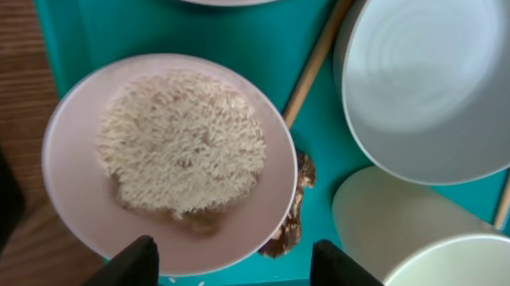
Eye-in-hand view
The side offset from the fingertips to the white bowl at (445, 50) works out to 0.12 m to the right.
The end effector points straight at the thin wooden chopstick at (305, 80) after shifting 0.04 m to the right and 0.02 m up.
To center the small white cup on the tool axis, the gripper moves 0.09 m to the right and 0.04 m down.
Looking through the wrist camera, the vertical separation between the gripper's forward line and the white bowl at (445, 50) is 0.04 m up.
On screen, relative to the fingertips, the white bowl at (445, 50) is higher.
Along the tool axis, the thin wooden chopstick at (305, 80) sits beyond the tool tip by 0.11 m.
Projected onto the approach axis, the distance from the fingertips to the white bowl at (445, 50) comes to 0.11 m.
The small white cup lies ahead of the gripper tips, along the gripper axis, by 0.03 m.
